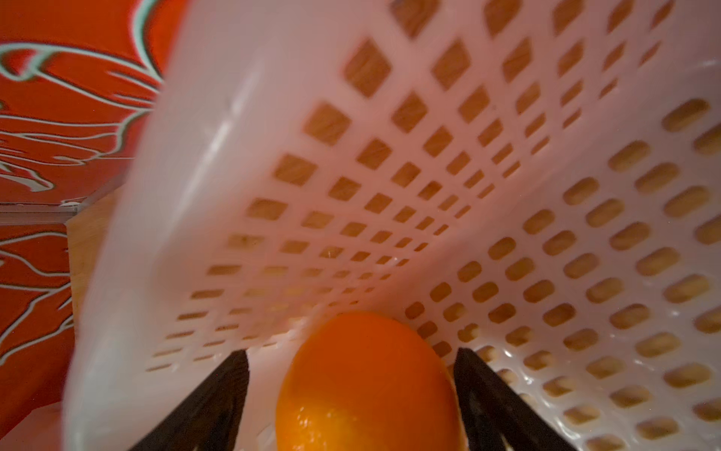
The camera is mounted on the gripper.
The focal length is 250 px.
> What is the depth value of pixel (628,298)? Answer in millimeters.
Roughly 87 millimeters
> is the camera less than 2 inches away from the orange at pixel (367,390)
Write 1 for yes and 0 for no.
0
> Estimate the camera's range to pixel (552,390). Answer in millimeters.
Roughly 98 millimeters
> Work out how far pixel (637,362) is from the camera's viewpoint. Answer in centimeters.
Roughly 8.6 centimeters
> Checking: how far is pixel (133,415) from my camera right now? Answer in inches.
Roughly 3.7 inches
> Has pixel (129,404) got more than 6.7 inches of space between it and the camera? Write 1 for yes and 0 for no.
0
